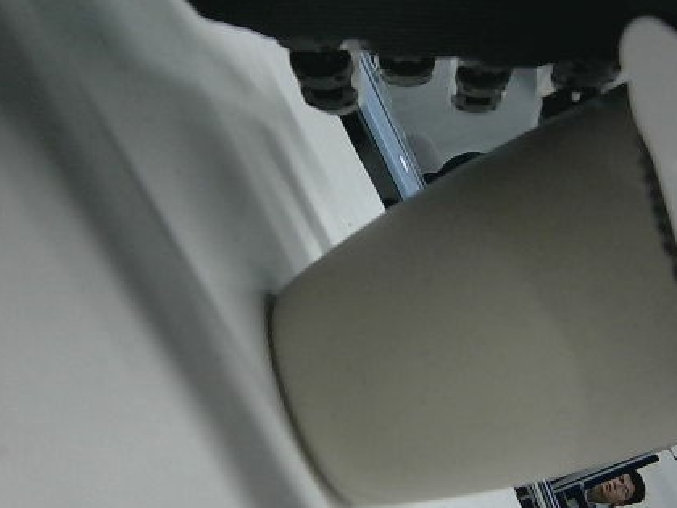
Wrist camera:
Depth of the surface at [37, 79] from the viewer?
about 11.4 centimeters
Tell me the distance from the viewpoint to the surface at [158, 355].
about 11.5 centimeters
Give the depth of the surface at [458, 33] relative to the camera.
about 8.6 centimeters
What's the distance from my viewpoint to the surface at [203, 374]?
about 12.6 centimeters
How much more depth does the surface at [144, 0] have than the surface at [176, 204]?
about 3.3 centimeters
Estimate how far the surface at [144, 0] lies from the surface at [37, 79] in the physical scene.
about 7.3 centimeters
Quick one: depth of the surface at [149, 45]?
about 16.8 centimeters
